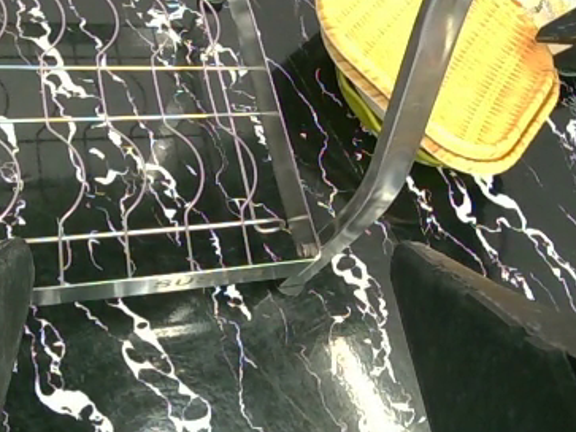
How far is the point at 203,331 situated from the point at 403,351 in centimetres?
14.7

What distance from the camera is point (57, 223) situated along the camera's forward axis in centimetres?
39.9

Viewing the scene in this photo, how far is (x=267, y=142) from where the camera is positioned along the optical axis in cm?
48.6

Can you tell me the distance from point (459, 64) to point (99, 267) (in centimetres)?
34.3

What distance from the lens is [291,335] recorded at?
430mm

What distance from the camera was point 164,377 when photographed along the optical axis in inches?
15.23

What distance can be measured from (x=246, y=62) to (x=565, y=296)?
32.5cm

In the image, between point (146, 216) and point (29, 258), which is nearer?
point (29, 258)

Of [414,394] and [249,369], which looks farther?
[414,394]

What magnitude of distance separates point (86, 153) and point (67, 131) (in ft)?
0.072

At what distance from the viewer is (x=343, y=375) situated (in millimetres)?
432

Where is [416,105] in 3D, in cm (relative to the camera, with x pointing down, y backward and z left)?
(-5.2, -29.6, -6.0)

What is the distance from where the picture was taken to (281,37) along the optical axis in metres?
0.540

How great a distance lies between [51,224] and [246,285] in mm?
139

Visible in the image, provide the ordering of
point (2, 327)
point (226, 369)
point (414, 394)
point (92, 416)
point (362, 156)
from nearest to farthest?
point (2, 327) → point (92, 416) → point (226, 369) → point (414, 394) → point (362, 156)

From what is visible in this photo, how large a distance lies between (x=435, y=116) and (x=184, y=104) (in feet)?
0.633

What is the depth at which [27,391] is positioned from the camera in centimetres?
35.3

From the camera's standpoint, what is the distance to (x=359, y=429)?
16.60 inches

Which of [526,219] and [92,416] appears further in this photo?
[526,219]

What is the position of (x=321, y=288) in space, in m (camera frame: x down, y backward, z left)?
(0.051, -0.453, -0.023)

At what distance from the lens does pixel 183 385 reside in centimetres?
38.9

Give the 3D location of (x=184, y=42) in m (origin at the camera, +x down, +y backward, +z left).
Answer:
(-0.144, -0.500, 0.086)

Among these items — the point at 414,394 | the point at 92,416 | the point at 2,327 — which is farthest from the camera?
the point at 414,394
